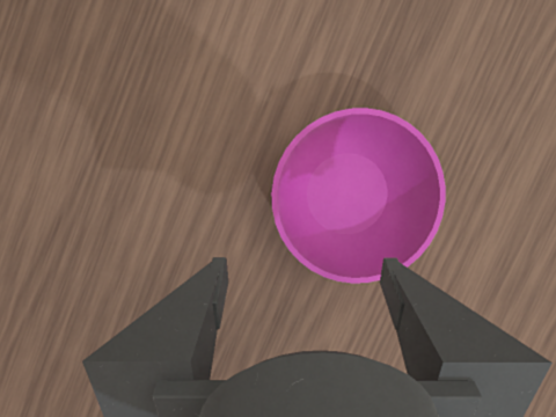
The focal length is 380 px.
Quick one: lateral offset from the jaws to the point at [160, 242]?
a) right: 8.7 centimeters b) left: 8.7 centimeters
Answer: b) left: 8.7 centimeters
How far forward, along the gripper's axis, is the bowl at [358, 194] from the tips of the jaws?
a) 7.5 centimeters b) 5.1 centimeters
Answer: a) 7.5 centimeters
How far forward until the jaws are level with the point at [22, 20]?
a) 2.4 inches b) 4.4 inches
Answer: b) 4.4 inches
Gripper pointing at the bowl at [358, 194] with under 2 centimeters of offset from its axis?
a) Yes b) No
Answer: b) No
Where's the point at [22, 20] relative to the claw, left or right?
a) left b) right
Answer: a) left
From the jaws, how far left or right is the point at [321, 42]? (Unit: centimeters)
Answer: right: 1.4 centimeters
